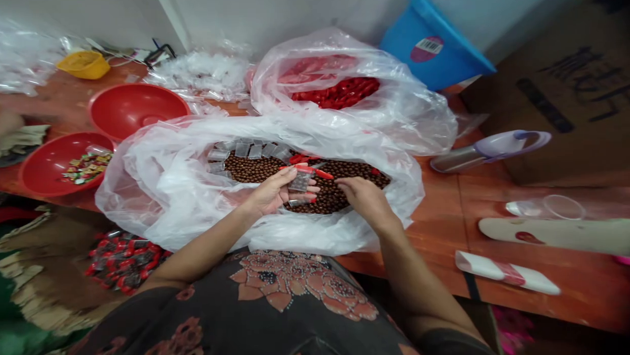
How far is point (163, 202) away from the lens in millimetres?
310

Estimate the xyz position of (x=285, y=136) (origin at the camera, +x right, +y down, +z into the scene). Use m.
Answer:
(-0.072, -0.130, 0.376)

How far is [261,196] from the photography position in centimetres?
25.1

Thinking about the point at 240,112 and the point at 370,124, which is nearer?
the point at 370,124

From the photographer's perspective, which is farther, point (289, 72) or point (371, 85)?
point (371, 85)

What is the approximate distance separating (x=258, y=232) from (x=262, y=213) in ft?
0.279

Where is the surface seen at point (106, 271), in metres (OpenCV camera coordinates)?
(-0.745, 0.458, 0.403)

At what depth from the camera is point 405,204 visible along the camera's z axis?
1.307 feet

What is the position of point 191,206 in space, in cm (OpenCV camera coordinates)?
(-26.4, 8.5, 28.9)

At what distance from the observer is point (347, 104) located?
56.7 cm

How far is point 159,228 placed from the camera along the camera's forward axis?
25.4 cm

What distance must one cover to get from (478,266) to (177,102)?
3.088 feet

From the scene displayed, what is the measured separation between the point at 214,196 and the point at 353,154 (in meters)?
0.344

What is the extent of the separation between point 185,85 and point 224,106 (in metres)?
0.214

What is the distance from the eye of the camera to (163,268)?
0.199m

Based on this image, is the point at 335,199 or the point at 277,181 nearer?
the point at 277,181

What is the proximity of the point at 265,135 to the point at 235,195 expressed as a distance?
0.211m

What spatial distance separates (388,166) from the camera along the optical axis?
1.250ft

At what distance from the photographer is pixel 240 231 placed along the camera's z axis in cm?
25.4

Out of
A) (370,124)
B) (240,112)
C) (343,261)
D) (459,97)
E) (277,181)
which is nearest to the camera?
(277,181)

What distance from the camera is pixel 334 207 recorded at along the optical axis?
42.2 centimetres

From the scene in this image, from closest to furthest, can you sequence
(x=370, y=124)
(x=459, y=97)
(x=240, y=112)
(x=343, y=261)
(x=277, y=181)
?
(x=277, y=181)
(x=343, y=261)
(x=370, y=124)
(x=240, y=112)
(x=459, y=97)

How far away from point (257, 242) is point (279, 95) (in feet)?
1.519
